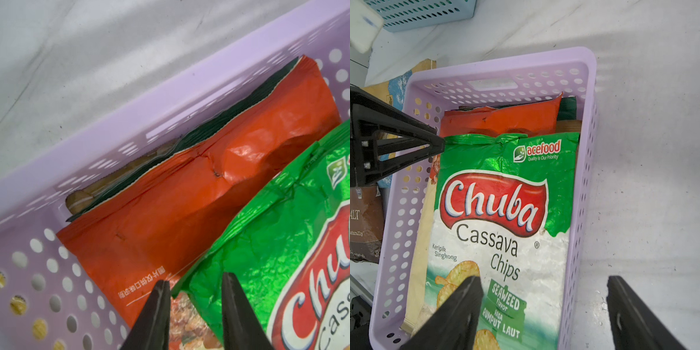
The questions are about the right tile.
How far must the jaws travel forward to reach the level of the green bag near x=501, y=212, in m? No need to be exact. Reply in plain English.
Depth-wise, along the approach, the green bag near x=501, y=212 lies in front of the fingers by 0.10 metres.
Is the arm lined up on the green bag near x=501, y=212, give or take 0.03 metres?
No
